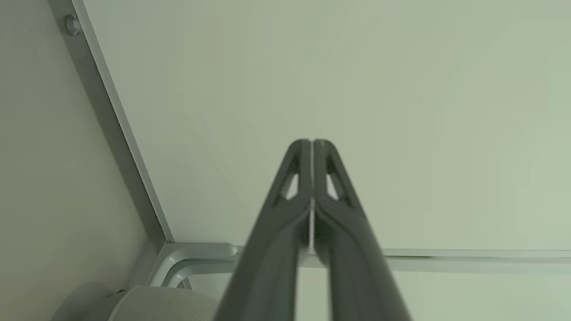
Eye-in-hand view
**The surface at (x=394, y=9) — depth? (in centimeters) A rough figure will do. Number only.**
55

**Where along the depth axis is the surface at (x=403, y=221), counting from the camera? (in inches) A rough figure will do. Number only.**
32

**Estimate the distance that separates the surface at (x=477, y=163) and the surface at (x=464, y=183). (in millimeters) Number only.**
50

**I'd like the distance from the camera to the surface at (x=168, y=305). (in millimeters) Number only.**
738

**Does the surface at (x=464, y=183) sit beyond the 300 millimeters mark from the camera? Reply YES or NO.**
YES

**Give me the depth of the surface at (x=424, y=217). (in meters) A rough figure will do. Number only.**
0.79

